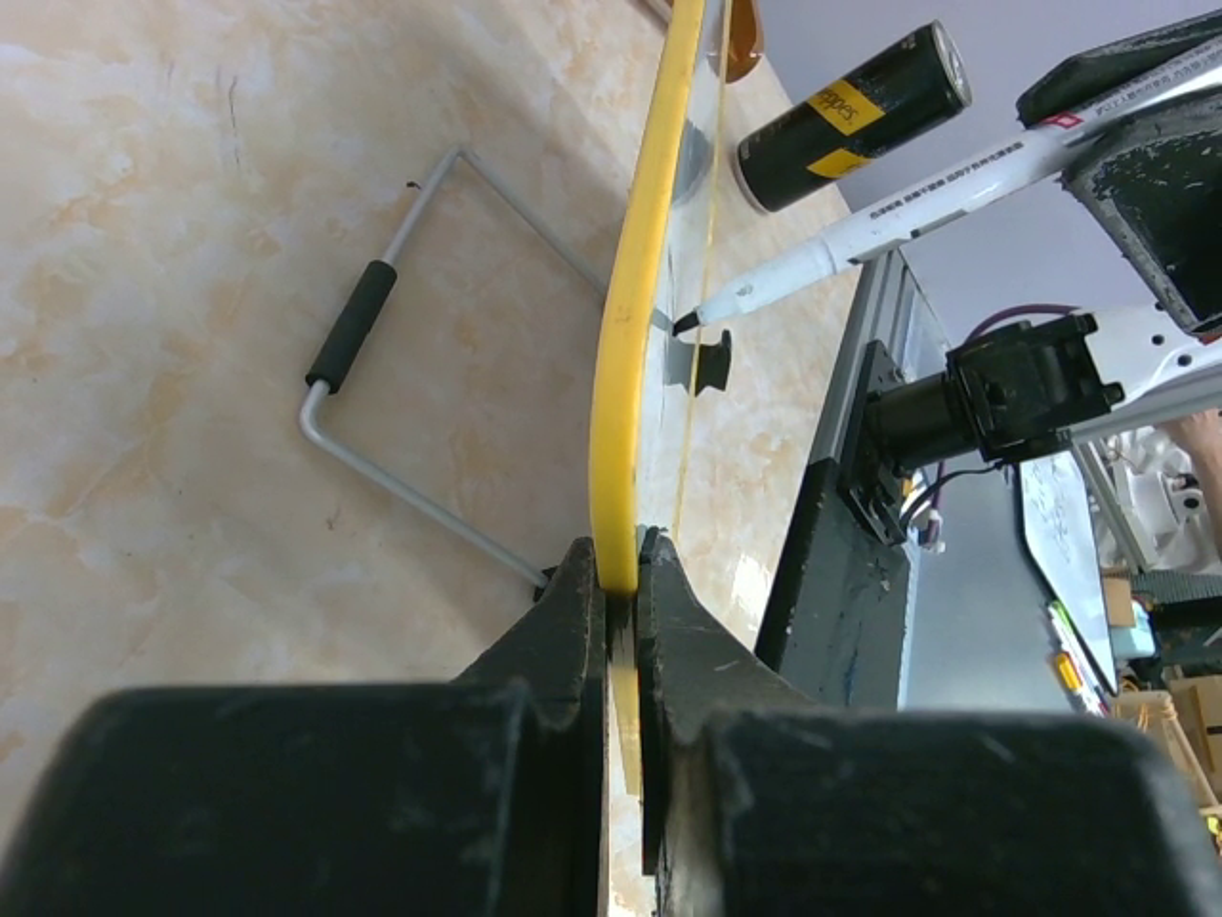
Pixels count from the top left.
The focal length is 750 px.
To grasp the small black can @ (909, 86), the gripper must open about 5.5 cm.
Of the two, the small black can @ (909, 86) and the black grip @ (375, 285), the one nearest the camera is the black grip.
